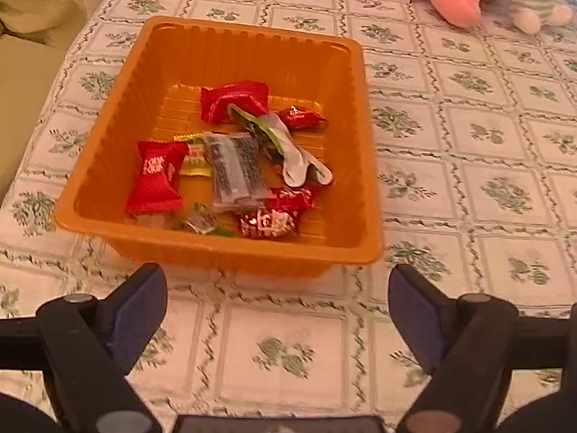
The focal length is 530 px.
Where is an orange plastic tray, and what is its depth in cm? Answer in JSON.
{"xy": [177, 56], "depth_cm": 52.6}
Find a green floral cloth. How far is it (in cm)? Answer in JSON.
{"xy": [514, 143], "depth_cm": 52.9}
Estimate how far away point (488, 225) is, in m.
0.441
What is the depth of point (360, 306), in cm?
37.2
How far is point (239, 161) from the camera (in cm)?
43.3
